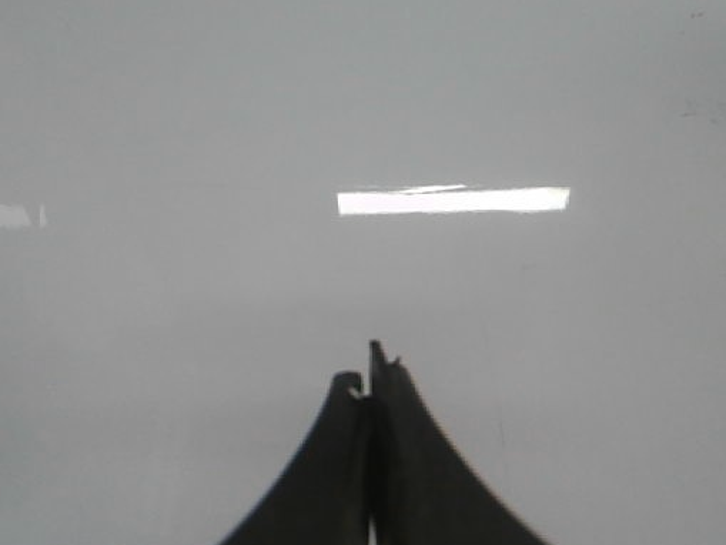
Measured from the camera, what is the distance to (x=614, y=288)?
0.42m

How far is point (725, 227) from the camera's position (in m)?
0.41

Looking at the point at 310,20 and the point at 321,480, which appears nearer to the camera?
the point at 321,480

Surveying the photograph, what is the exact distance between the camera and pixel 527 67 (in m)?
0.41

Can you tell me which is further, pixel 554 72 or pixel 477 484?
pixel 554 72

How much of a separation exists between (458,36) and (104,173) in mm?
230

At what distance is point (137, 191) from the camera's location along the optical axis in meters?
0.42

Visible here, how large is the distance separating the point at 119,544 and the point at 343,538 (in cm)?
41.5

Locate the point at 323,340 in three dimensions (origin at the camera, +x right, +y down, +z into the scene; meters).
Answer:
(-0.024, 0.040, 0.423)

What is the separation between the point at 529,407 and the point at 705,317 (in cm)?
11.4

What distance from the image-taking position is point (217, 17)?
0.42 meters

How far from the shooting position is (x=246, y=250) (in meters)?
0.42

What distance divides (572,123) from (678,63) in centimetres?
7.1

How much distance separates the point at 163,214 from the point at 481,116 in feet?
0.66

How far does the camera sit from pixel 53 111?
16.76 inches

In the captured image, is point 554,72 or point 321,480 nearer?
point 321,480

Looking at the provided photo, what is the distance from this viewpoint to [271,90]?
42.0 centimetres

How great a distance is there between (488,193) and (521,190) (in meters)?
0.02

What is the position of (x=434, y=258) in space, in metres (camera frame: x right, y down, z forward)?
(0.043, -0.008, 0.418)

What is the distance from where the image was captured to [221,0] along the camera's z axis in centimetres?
41.9

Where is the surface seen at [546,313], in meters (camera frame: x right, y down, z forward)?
(0.108, 0.024, 0.417)
